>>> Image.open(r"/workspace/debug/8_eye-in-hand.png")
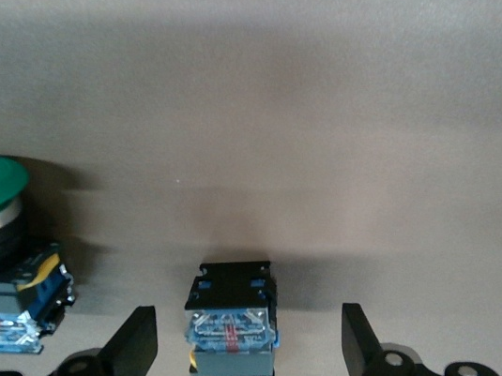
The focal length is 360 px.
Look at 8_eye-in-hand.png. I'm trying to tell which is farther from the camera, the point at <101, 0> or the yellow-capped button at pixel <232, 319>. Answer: the yellow-capped button at pixel <232, 319>
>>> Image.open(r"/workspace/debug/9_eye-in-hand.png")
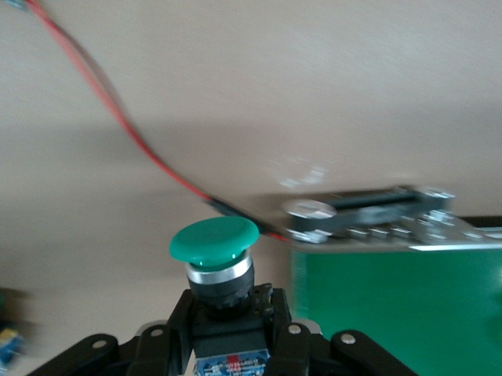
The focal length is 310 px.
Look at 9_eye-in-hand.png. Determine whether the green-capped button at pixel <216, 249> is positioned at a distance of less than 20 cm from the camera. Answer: yep
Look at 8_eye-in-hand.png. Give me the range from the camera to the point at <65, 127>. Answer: about 14.0 cm
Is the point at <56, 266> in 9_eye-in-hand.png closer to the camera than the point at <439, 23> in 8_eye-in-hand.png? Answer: nope
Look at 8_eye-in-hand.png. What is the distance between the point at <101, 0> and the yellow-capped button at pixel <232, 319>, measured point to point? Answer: about 12.1 cm
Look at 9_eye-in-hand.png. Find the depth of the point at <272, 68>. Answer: about 22.7 cm
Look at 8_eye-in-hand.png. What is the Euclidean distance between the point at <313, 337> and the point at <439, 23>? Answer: about 14.9 cm
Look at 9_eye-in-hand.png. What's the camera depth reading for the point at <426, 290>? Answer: about 20.7 cm
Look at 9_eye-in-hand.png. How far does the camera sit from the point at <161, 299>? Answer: about 29.0 cm
